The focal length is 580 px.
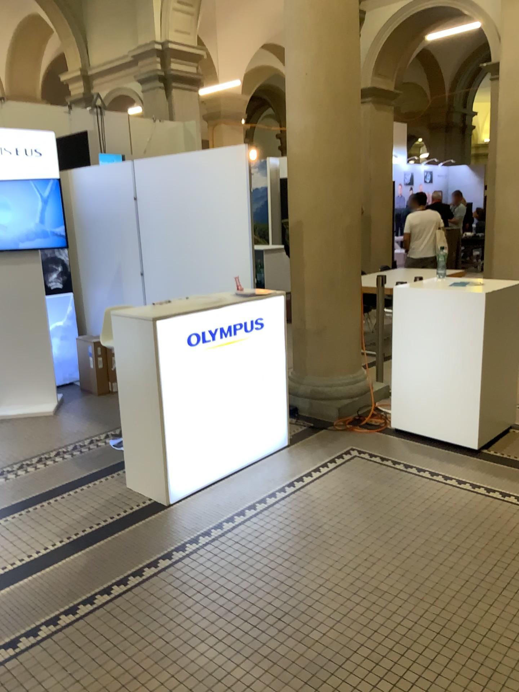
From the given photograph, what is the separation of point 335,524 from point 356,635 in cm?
75

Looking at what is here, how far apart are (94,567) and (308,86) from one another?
3.23m

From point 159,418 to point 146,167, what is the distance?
237 centimetres

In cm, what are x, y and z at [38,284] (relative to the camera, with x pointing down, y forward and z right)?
(-48, 458, -176)

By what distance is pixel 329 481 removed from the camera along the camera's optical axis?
3.26m

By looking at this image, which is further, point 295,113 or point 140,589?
point 295,113

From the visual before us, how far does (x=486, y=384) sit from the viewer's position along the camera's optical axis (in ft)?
11.4

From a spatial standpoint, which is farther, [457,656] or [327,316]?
[327,316]

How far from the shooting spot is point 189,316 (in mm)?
3043

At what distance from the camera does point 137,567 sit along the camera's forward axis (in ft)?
8.26

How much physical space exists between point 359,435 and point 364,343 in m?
0.79

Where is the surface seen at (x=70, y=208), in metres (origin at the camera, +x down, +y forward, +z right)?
(-1.08, 4.59, -1.51)

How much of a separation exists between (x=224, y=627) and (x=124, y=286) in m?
3.28

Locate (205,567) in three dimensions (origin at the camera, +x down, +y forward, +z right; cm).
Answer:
(97, 251, -24)

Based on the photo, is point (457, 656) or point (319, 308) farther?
point (319, 308)

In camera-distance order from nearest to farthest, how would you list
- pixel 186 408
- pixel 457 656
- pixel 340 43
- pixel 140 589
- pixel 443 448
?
pixel 457 656 < pixel 140 589 < pixel 186 408 < pixel 443 448 < pixel 340 43

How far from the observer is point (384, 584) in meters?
2.35

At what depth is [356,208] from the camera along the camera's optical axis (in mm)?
4207

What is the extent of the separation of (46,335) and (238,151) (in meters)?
2.16

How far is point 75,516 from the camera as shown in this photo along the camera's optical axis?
299cm

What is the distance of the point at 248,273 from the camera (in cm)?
404

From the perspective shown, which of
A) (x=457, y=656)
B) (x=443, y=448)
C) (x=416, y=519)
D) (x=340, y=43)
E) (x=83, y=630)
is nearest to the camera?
(x=457, y=656)

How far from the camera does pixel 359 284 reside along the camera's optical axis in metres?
4.34
